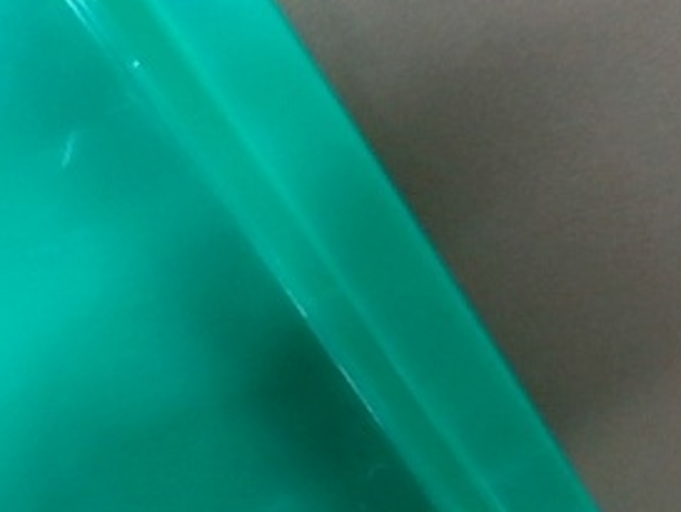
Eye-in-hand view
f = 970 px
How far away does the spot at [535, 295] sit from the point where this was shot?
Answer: 7.5 in
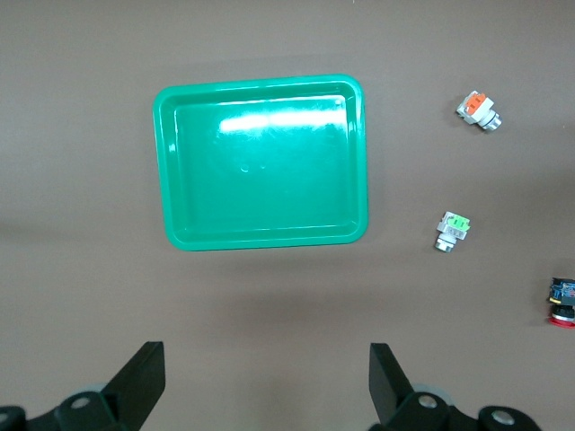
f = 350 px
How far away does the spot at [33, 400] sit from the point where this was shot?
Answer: 25.7 in
